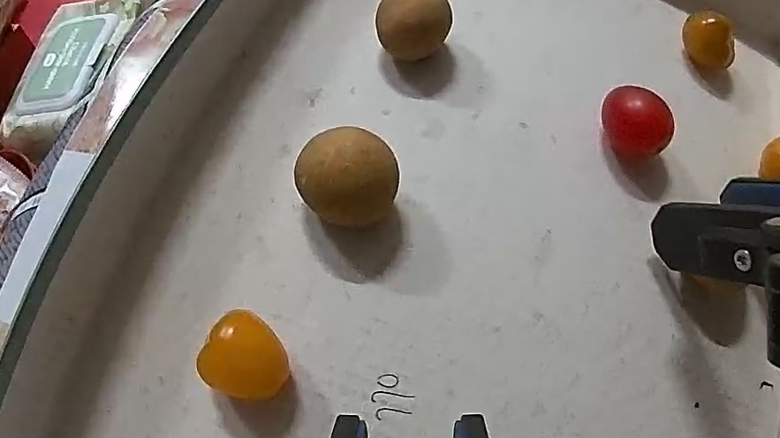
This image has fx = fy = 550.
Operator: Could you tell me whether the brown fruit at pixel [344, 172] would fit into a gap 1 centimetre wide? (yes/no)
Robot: no
